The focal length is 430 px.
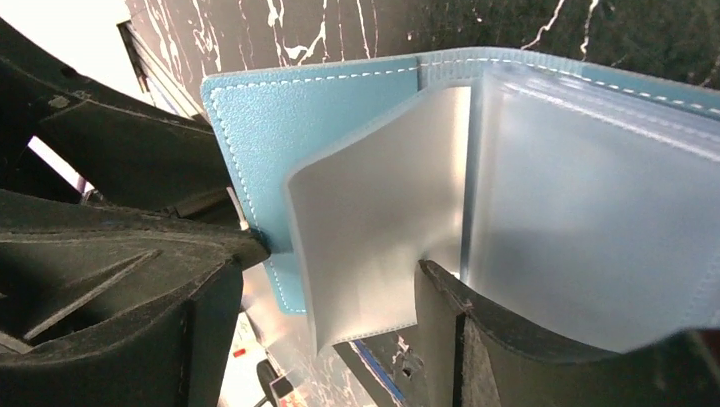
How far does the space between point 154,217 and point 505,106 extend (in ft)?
0.359

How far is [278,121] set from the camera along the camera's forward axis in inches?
4.73

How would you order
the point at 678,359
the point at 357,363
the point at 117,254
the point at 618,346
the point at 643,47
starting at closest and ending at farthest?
the point at 678,359, the point at 643,47, the point at 618,346, the point at 117,254, the point at 357,363

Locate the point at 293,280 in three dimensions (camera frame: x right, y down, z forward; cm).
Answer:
(-2.4, 2.8, 15.7)

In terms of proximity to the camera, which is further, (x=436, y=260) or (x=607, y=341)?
(x=436, y=260)

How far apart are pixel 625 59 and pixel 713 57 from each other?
0.048 feet

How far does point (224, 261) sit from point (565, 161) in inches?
4.07

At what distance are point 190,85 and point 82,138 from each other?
9.83 inches

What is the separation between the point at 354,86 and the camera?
0.116 metres

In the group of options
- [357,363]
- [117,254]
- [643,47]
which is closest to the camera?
[643,47]

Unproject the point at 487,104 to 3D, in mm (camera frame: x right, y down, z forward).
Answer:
(34, -27, 119)

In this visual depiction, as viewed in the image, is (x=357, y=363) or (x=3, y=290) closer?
(x=3, y=290)

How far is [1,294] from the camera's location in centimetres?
12.8

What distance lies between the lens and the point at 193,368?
0.323 ft

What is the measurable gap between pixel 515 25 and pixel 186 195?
147 millimetres

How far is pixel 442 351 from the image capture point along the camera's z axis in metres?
0.106

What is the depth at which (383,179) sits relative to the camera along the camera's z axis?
0.128 metres

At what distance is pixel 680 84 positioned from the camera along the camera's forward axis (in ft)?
0.272

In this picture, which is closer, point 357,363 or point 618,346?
point 618,346

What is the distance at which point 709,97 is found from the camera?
3.14 inches

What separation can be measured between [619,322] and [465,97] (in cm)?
7.1

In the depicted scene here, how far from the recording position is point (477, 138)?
12.6cm

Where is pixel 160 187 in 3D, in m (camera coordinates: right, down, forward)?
(-0.087, -0.007, 0.185)
